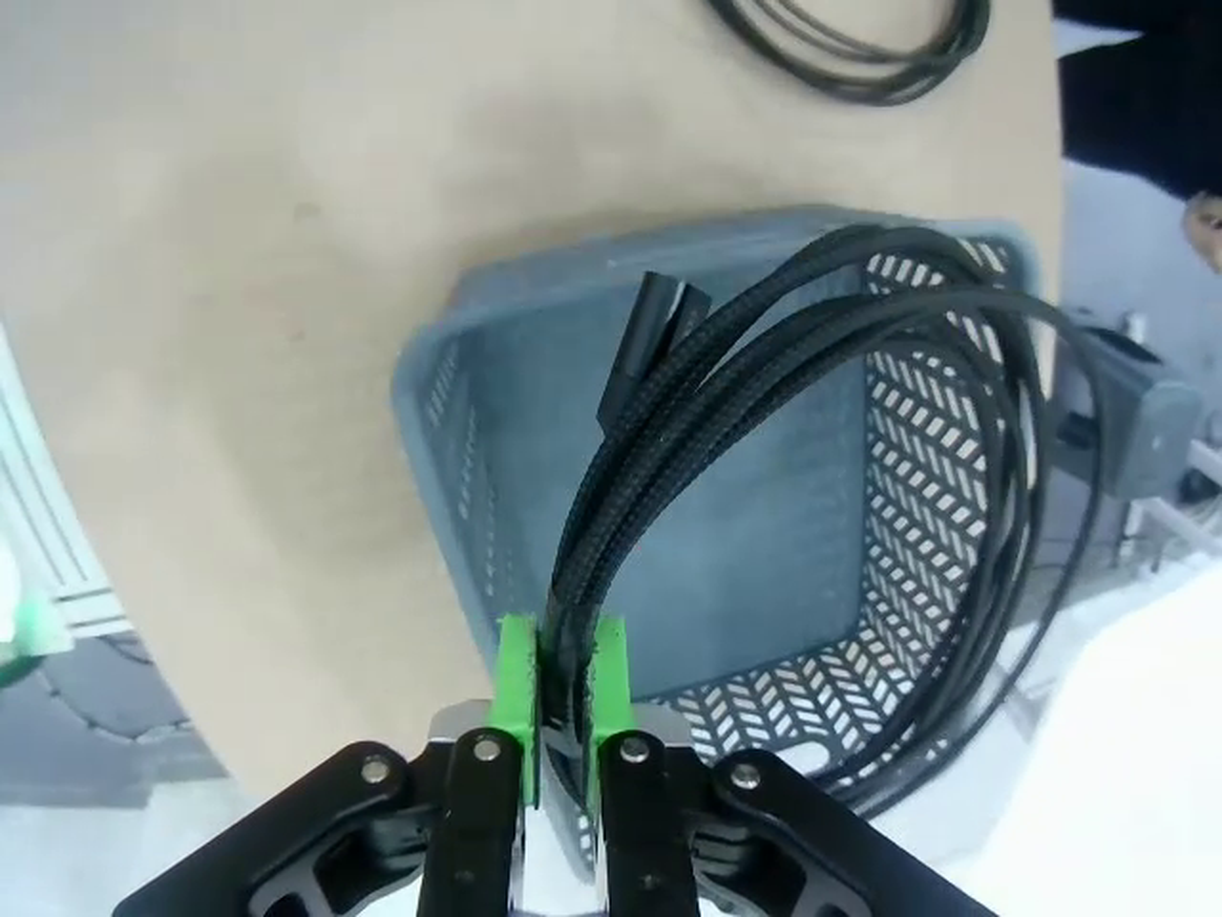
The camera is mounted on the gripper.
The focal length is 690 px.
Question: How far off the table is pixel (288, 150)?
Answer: 0 mm

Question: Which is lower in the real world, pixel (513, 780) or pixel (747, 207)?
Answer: pixel (747, 207)

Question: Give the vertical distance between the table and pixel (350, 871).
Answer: 255 mm

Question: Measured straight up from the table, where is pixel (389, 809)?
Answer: 251 mm

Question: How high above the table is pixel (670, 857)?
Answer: 266 mm

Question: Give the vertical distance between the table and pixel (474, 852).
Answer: 262 mm

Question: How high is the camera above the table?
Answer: 313 mm

